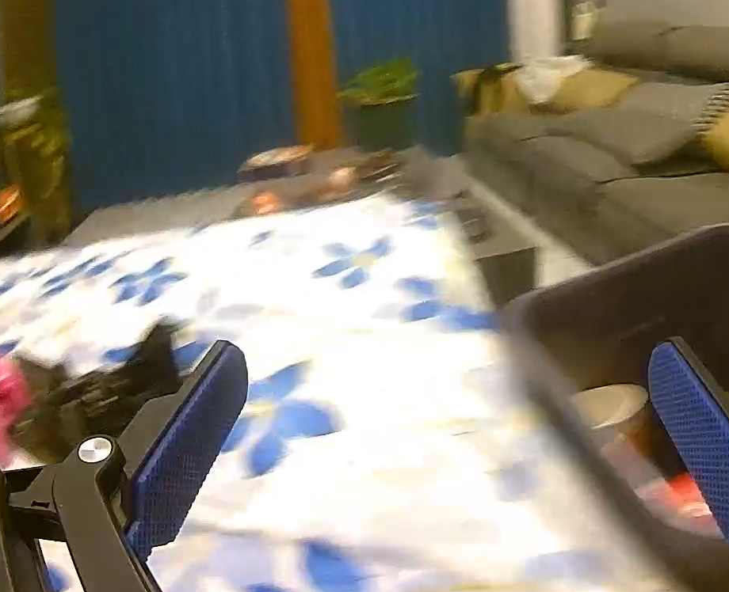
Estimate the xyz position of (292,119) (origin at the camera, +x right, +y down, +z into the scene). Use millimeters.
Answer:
(-511, -1172, 3144)

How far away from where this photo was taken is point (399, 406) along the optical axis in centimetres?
31.3

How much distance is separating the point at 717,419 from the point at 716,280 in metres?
0.341

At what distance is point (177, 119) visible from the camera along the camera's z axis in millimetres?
3022

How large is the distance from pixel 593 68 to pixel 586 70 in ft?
0.205

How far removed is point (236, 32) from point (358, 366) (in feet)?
10.341

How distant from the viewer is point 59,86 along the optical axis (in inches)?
108.88

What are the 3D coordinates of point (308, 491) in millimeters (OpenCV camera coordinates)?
(-34, 110, 259)

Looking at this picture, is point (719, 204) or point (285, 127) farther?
point (285, 127)

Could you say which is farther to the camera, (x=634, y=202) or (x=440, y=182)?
(x=440, y=182)

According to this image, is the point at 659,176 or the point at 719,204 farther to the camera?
the point at 659,176

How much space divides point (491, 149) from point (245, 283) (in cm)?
217.0

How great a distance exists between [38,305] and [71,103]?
3187mm

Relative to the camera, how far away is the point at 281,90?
3.051 metres

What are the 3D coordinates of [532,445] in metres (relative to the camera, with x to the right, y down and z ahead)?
(0.092, 0.089, 0.261)

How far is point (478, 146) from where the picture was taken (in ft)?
8.404

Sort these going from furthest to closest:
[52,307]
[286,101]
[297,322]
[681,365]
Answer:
[286,101] > [52,307] > [297,322] > [681,365]

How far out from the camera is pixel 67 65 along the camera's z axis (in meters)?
2.712

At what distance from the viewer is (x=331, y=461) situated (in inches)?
10.98

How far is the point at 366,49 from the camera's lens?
2.993 metres

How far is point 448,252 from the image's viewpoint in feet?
1.670

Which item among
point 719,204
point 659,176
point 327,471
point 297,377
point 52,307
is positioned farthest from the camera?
point 659,176

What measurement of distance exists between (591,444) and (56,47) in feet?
12.418
